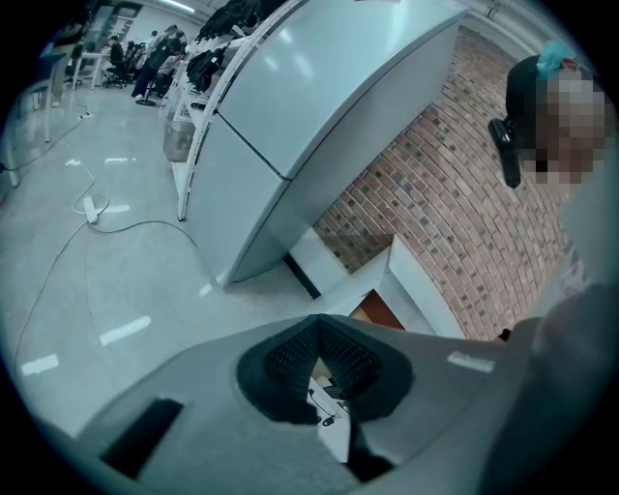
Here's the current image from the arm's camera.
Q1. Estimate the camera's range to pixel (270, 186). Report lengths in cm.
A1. 37.0

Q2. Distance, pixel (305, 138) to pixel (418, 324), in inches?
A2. 20.7

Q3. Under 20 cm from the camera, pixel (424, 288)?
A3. no

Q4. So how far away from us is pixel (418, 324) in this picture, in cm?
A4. 29.4

